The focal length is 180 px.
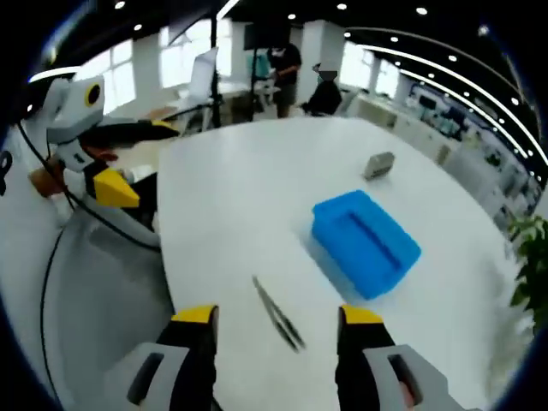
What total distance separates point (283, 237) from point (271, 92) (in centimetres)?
208.3

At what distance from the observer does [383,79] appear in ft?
10.27

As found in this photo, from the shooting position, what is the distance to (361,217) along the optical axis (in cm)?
32.3

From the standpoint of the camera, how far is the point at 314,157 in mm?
496

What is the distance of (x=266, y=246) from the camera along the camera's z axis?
286 mm

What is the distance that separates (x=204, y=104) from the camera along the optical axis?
0.58 metres

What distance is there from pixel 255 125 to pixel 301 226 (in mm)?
557

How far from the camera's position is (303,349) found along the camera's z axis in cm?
17.8

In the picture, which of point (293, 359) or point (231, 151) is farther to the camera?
point (231, 151)

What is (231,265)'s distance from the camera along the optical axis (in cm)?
25.8

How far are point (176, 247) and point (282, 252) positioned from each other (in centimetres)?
17.7

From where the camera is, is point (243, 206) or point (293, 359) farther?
point (243, 206)

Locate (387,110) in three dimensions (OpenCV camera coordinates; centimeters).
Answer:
(175.4, -169.9, 208.6)

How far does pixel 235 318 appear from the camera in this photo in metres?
0.20

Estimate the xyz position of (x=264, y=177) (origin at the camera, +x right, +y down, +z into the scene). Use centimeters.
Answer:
(-2.8, -9.3, 41.3)

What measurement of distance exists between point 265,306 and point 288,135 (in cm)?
56.9

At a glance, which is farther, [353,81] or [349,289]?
[353,81]

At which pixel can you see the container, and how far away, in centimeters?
[367, 244], 29.3 centimeters
